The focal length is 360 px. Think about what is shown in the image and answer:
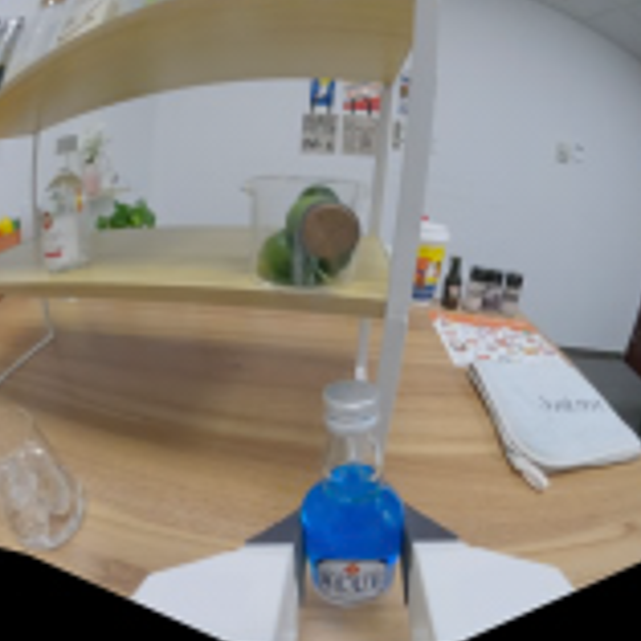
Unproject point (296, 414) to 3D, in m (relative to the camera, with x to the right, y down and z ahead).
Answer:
(-0.024, 0.090, 0.335)

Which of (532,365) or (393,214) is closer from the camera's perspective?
(532,365)

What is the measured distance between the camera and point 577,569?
0.155 meters

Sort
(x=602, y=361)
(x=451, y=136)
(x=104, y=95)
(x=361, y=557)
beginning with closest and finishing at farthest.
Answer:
(x=361, y=557) < (x=104, y=95) < (x=451, y=136) < (x=602, y=361)

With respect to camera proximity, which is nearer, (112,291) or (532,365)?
(112,291)

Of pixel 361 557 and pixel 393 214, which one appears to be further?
pixel 393 214

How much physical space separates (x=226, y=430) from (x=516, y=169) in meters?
2.121

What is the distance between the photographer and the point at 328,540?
0.101 metres

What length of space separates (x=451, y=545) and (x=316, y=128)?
2.010 metres

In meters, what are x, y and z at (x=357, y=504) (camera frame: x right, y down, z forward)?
(0.011, 0.058, 0.101)

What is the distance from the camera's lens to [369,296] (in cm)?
17.5

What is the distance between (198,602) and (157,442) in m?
0.251

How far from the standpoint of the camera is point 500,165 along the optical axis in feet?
5.682

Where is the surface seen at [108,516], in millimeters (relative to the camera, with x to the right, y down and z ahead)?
(-160, 141, 198)

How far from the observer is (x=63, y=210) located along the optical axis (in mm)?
184

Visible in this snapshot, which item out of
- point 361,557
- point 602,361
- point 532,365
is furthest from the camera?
point 602,361

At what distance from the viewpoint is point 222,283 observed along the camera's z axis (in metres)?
0.180

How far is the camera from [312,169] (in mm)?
1850

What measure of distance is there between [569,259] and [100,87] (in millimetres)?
2472

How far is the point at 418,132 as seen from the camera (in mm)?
135

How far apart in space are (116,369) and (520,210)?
7.062ft

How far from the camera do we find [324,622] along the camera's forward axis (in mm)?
148

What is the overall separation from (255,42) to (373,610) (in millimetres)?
379
